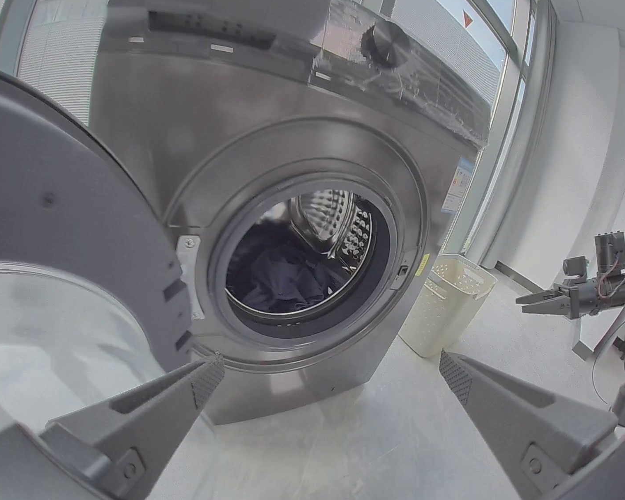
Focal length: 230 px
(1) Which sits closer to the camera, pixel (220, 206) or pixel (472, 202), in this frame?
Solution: pixel (220, 206)
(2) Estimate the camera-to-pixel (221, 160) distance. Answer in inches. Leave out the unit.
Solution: 8.5
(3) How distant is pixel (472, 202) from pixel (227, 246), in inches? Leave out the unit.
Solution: 81.5
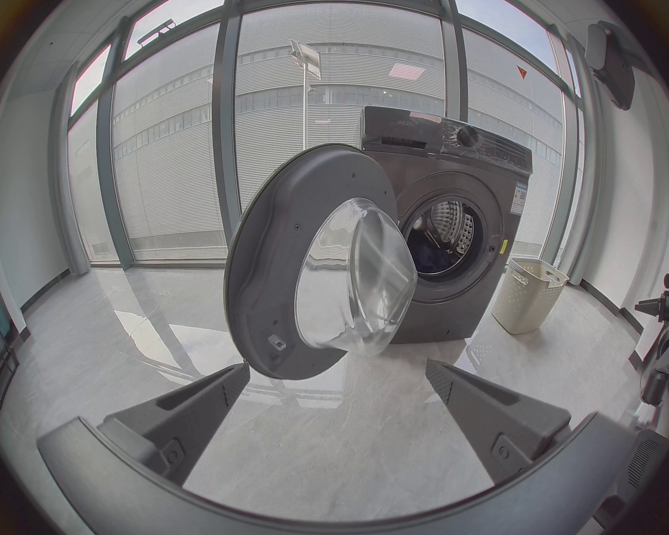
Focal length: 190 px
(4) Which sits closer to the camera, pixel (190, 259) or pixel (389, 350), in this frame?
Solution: pixel (389, 350)
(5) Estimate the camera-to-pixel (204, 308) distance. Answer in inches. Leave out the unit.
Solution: 36.4
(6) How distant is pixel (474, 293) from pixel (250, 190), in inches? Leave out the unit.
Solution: 55.3
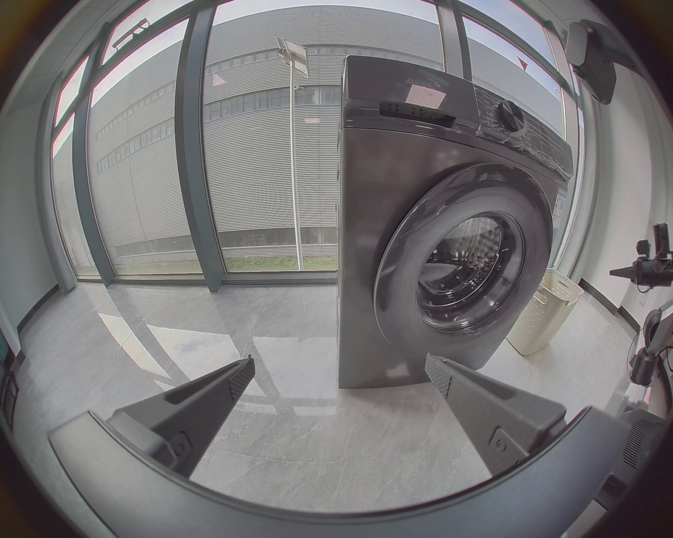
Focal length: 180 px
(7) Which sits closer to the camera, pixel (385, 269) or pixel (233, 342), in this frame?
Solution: pixel (385, 269)
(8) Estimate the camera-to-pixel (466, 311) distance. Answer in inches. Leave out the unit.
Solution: 17.0
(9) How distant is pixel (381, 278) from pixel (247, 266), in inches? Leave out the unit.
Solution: 43.1
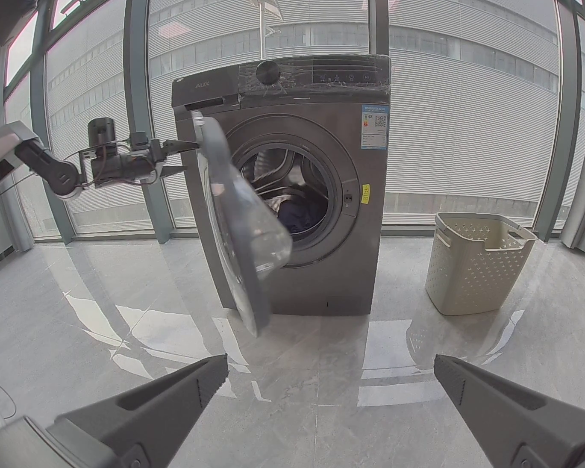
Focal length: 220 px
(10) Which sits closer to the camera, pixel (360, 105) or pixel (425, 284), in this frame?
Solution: pixel (360, 105)
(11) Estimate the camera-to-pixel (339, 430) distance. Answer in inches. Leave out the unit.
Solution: 16.9
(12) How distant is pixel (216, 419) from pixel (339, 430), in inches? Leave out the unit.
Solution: 13.1
